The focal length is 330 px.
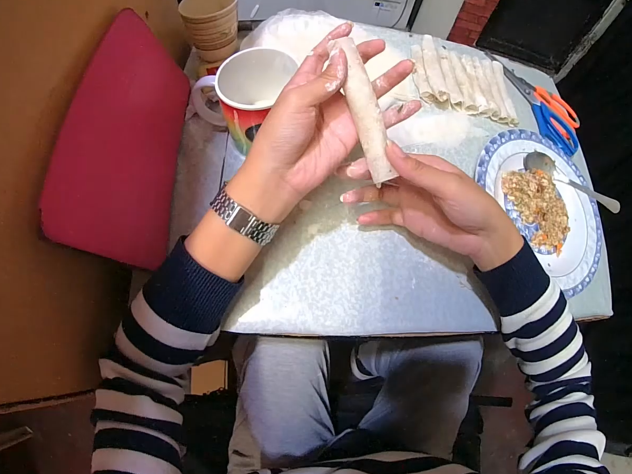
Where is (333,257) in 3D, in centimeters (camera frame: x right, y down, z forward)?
(1.8, 2.0, 31.7)

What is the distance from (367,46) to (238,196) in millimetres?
150

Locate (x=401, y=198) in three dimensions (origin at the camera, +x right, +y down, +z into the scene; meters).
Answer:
(0.077, -0.035, 0.286)

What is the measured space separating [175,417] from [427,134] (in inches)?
15.60

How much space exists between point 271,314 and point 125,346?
137 millimetres

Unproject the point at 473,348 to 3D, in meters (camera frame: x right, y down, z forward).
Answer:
(0.202, 0.143, 0.364)

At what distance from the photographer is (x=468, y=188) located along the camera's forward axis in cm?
22.7

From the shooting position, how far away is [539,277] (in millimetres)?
253

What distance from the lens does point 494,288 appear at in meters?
0.27

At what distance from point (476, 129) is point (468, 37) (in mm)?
768

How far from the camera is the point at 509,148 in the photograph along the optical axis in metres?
0.34

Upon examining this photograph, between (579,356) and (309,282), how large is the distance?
30.5 centimetres

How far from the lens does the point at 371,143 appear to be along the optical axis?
23.4cm

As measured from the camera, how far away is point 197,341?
0.25 meters

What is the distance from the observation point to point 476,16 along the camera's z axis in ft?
2.53

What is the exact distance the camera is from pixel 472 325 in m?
0.30

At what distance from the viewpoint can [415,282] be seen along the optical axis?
314 mm

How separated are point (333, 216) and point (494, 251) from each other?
16.1cm
